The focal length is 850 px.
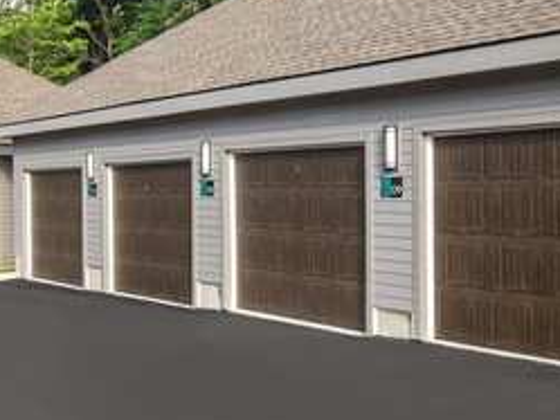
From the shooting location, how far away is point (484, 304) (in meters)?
9.86

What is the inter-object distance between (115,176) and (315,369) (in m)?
8.05

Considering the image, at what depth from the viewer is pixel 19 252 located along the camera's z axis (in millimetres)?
18981

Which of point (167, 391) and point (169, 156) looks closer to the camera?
point (167, 391)

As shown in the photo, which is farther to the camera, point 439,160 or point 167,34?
point 167,34

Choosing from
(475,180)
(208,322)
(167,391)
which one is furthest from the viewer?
(208,322)

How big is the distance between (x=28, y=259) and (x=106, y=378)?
10.8 meters

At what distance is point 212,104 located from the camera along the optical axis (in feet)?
42.5

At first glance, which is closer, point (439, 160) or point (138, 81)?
point (439, 160)

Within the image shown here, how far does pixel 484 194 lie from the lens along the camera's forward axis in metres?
9.75

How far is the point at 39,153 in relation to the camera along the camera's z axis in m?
18.1

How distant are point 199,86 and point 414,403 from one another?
24.2 feet

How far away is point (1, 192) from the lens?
1960 cm

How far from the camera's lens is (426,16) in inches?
446

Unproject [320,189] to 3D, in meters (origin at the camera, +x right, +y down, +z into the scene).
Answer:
(0.54, -0.29, 11.80)

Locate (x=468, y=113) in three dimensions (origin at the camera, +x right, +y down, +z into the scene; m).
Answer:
(2.13, -1.11, 9.75)

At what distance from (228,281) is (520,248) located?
5306mm

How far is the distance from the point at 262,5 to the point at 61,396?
11.2 m

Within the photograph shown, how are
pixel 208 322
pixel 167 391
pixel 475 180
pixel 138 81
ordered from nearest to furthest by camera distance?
pixel 167 391 < pixel 475 180 < pixel 208 322 < pixel 138 81

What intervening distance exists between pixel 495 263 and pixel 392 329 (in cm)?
183

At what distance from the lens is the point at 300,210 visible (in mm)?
12170

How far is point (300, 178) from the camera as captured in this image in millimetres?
12151

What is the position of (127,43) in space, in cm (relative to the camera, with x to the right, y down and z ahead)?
(-740, -805, 4015)
